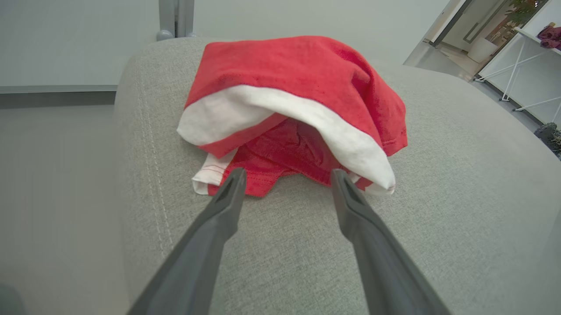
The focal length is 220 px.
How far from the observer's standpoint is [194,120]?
0.537 ft

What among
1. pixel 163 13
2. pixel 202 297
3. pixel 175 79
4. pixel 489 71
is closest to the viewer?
pixel 202 297

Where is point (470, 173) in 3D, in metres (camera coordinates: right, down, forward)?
(0.276, 0.024, 0.301)

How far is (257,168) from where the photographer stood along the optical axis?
170 mm

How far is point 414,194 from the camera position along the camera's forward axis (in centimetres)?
22.8

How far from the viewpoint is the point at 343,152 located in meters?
0.139

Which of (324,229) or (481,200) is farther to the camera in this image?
(481,200)

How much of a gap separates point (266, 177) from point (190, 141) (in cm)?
6.8

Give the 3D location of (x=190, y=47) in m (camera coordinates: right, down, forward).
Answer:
(-0.124, -0.154, 0.298)

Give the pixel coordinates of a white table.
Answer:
(533, 39)

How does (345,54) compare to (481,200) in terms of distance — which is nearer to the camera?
(345,54)

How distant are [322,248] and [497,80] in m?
4.072

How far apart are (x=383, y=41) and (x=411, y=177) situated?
32.62 inches

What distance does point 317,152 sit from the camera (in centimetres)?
16.9

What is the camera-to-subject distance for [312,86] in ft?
0.442

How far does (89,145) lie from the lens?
514mm

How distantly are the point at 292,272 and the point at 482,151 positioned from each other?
0.424 meters

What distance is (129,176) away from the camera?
0.658ft
